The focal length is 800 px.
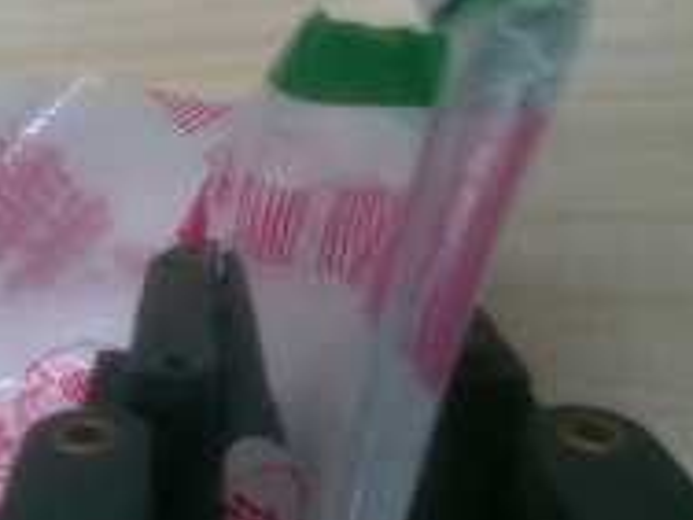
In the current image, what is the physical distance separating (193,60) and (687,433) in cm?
11.9

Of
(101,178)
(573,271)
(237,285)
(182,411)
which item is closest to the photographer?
(182,411)

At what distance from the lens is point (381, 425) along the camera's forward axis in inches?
3.09

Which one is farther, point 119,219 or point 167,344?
point 119,219

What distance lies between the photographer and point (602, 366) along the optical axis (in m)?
0.12

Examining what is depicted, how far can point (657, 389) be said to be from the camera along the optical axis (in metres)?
0.12

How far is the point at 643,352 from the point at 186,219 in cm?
7.6

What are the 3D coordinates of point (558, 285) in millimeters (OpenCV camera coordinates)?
(32, 4, 130)

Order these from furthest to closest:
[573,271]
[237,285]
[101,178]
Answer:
[101,178] → [573,271] → [237,285]

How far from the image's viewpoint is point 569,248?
0.13 metres

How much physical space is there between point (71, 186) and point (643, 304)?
0.345 feet

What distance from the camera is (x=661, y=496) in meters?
0.07

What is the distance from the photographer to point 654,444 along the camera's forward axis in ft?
0.24

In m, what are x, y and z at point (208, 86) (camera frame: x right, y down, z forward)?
(-0.030, -0.037, 0.169)

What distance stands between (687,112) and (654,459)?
0.284 feet

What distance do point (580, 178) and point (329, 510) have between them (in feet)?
0.26

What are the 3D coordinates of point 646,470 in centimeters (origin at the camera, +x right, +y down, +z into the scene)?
(2.4, 1.7, 7.0)

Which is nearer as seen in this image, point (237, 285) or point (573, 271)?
point (237, 285)

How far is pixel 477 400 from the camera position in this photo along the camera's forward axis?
0.257ft

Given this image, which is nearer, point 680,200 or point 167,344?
point 167,344

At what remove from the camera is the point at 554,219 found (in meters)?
0.14

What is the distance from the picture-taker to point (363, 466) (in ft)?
0.26

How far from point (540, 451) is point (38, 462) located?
0.04 metres
